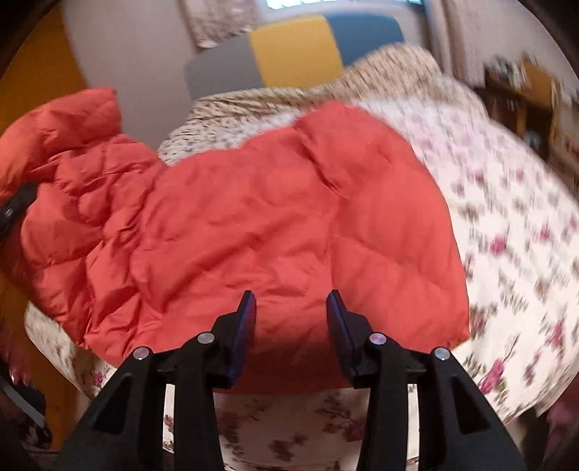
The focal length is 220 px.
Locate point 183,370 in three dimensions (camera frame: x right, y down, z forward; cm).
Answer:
(-3.4, 4.0, 5.6)

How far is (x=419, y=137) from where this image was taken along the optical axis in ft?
0.943

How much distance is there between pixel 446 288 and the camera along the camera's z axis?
0.106 metres

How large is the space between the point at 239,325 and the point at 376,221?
0.103 m

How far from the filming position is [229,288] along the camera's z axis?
142 mm

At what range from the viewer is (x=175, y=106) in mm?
1157

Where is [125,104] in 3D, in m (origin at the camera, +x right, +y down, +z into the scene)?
(-1.221, -1.032, 1.067)

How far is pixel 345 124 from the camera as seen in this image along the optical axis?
194 mm

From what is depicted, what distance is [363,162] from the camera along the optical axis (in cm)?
16.1

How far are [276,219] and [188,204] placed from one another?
85mm

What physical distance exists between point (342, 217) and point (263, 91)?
3.116 feet

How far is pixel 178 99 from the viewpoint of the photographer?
3.682 feet

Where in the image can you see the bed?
(506, 234)

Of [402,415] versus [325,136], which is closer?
[402,415]

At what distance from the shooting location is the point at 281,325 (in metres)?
0.119

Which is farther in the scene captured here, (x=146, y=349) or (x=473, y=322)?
(x=473, y=322)

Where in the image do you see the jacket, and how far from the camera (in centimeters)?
[271, 225], 15.6 centimeters

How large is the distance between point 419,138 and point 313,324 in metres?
0.336

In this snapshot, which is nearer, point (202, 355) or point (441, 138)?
point (202, 355)
